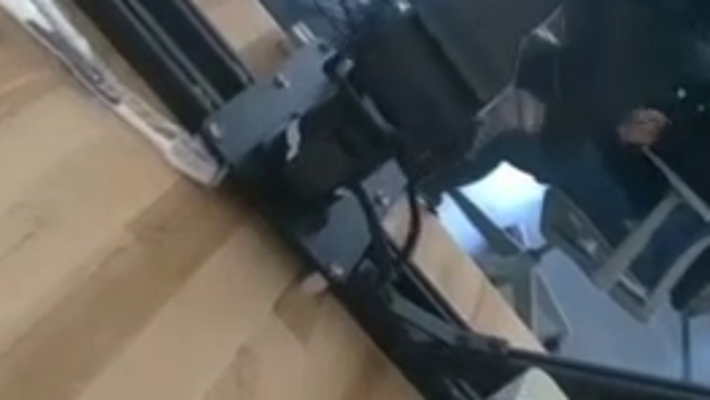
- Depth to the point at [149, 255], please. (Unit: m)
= 0.457
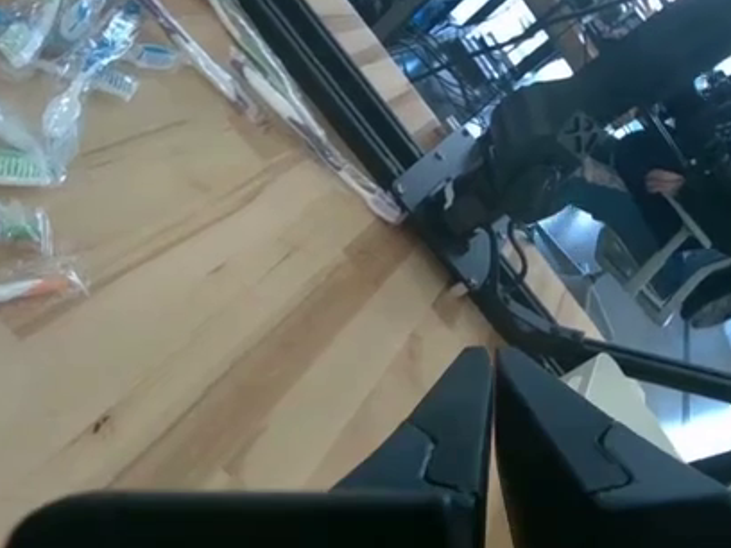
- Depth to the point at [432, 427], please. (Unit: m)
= 0.071
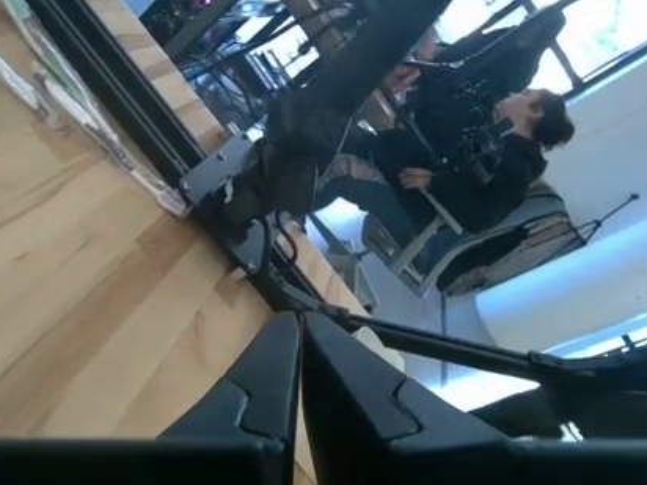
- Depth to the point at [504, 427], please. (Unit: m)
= 0.583
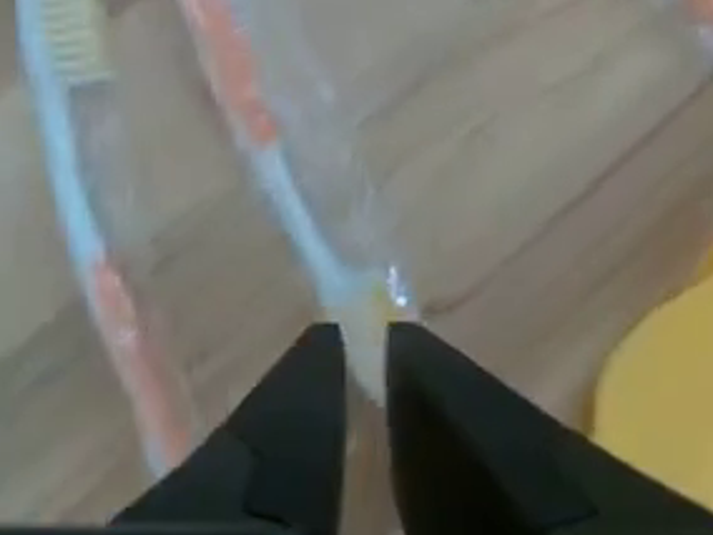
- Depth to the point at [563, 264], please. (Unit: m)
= 0.201
